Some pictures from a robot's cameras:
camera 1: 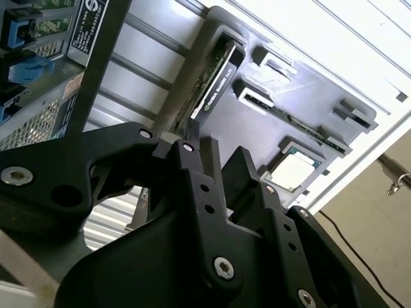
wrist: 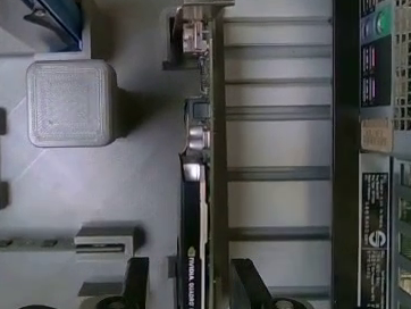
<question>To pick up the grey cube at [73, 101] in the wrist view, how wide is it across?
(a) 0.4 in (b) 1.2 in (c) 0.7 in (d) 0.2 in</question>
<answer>b</answer>
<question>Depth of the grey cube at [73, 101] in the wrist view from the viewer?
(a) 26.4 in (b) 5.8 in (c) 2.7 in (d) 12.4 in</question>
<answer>b</answer>
